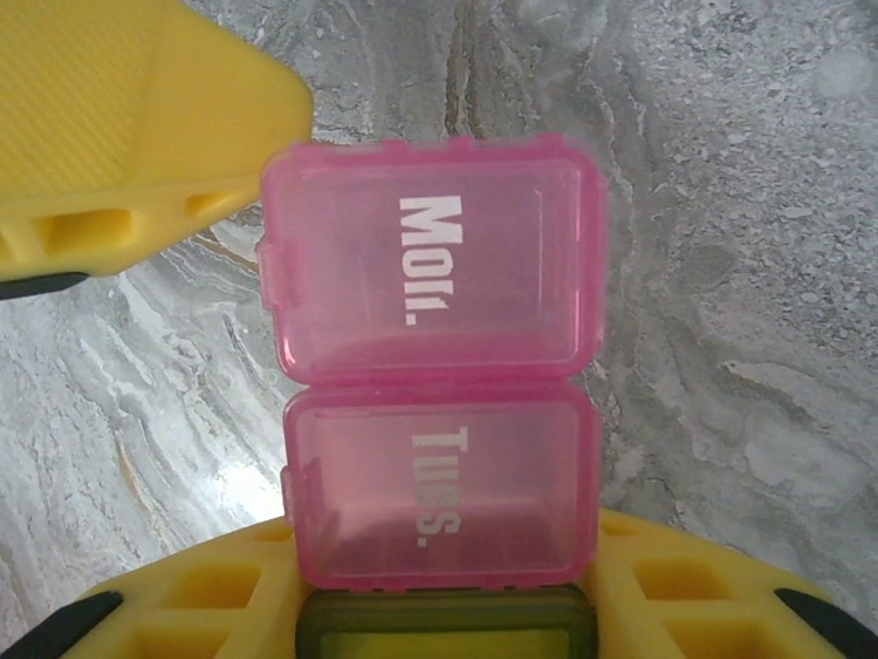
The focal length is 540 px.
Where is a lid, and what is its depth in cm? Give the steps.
Position in the image: (436, 254)
Edge pixels: (260, 266), (604, 255)
Size in pixels = sqrt((604 - 260)^2 + (266 - 255)^2) = 344 px
Physical size: about 4.0 cm
Depth = focal length * physical size / size in pixels = 540 * 4.0 / 344 = 6.3 cm
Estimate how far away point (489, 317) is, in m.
0.062
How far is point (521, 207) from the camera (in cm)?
6.0
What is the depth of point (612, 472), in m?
0.132
